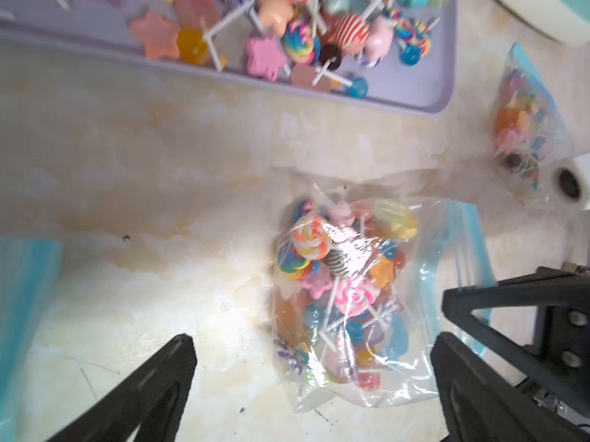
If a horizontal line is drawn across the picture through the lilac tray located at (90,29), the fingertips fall below it.
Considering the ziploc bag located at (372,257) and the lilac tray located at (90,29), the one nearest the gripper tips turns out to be the ziploc bag.
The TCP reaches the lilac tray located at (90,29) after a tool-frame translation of 10.0 cm to the left, 10.4 cm up and 7.4 cm forward.
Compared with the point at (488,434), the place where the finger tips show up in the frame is higher.
